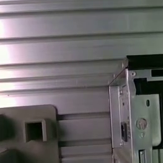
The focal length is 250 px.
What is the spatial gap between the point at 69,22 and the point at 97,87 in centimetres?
10.7

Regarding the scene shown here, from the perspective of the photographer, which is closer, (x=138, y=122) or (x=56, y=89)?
(x=138, y=122)

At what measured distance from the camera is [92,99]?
14.47 inches

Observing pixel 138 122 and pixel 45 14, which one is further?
pixel 45 14

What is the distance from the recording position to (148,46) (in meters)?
0.38

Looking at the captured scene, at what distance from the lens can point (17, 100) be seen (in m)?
0.37

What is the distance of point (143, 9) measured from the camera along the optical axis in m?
0.38

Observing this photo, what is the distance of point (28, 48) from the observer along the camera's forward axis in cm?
37.8

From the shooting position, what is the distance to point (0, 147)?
0.35 meters

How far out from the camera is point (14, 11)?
1.263 feet

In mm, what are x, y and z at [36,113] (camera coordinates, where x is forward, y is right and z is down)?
(361, -65, 47)

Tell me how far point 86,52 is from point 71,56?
0.91 inches

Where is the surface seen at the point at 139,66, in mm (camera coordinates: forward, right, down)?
(204, 48, -13)

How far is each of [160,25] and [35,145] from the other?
261mm

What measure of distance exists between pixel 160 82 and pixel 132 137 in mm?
52

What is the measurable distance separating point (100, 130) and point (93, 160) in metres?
0.04

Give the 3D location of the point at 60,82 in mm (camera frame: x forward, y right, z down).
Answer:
(371, -31, 2)

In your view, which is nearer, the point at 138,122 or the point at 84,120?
the point at 138,122

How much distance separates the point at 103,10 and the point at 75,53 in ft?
0.26

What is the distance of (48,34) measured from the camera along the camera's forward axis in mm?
379

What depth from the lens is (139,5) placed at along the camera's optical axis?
0.38 meters
